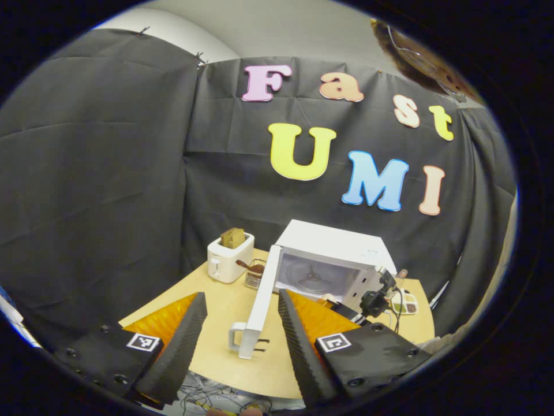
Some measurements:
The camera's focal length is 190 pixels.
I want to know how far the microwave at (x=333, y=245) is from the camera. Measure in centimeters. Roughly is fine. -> 64 cm
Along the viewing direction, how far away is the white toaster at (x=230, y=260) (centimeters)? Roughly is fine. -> 65 cm
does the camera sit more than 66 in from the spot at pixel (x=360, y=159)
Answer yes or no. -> No
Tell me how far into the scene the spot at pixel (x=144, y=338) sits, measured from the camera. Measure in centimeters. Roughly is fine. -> 5 cm
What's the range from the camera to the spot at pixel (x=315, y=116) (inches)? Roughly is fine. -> 34 in
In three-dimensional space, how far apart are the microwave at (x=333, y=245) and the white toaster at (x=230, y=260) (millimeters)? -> 384 mm
